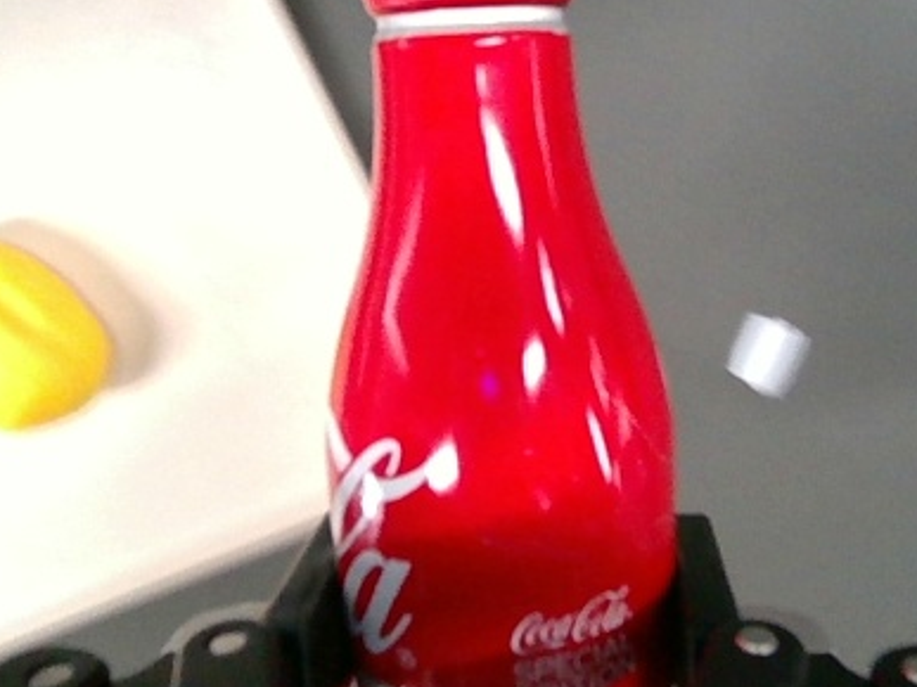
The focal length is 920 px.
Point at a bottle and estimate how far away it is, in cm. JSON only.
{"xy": [501, 432], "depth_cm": 11.3}
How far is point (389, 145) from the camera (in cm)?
11.8
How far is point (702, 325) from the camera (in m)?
0.37
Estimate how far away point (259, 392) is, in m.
0.36
